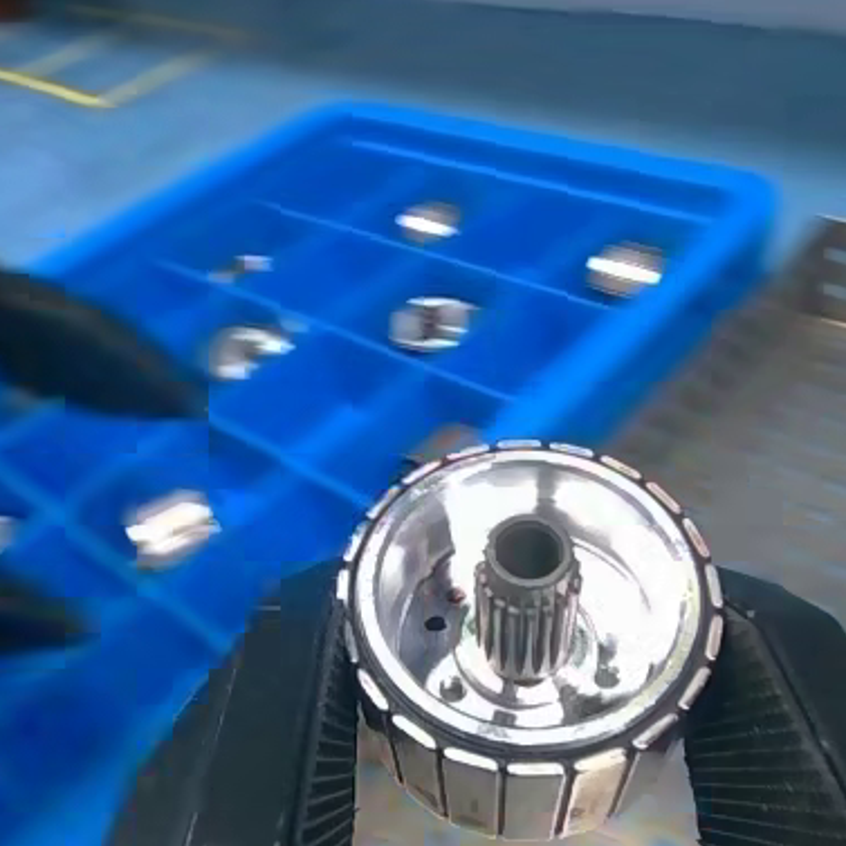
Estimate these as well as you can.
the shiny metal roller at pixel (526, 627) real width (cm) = 3.5
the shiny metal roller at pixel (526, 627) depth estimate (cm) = 7.9
